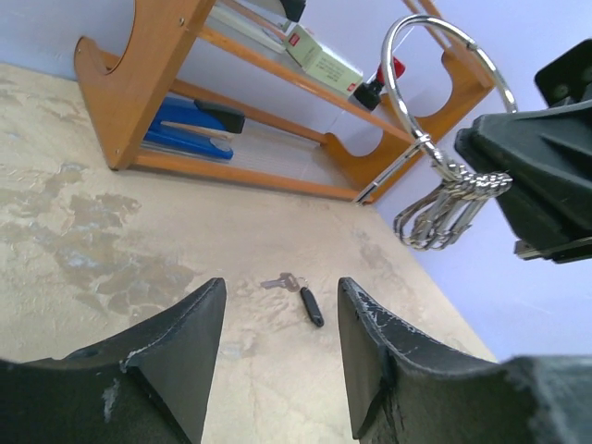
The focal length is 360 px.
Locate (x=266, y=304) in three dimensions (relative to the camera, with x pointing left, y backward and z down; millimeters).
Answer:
(33, -353, 78)

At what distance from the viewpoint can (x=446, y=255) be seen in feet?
2.248

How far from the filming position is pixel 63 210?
0.280 m

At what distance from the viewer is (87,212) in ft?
0.959

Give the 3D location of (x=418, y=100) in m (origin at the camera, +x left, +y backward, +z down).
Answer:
(-0.237, -0.719, -0.250)

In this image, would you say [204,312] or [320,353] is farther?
[320,353]

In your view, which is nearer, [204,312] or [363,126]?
[204,312]

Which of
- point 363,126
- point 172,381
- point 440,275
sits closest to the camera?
point 172,381

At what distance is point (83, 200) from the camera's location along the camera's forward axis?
0.299m

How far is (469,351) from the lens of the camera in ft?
1.875

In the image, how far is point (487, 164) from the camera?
15.4 cm

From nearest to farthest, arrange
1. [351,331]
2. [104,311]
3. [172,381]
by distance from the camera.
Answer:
[172,381], [351,331], [104,311]

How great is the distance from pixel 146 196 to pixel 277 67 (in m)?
0.176

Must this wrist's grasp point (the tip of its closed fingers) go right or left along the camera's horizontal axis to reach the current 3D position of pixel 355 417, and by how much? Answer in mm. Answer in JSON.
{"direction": "right", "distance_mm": 23}

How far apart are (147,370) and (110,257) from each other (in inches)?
9.52

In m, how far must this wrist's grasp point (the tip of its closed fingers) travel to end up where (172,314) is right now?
0.055

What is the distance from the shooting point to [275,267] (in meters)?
0.400

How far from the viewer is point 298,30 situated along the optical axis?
424 mm

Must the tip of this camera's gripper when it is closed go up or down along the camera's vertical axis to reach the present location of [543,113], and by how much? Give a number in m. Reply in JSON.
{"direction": "up", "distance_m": 0.076}

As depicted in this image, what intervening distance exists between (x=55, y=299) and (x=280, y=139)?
49.0cm

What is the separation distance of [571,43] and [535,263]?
1.173ft

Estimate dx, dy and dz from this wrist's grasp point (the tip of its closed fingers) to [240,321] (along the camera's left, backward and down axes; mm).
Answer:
(45, -170, 60)

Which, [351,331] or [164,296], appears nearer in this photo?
[351,331]

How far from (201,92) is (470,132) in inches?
18.07

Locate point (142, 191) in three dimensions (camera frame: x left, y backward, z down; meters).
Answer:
(0.154, -0.350, -0.032)

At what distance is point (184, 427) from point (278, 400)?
21.7 centimetres

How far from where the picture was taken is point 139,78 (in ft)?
1.010
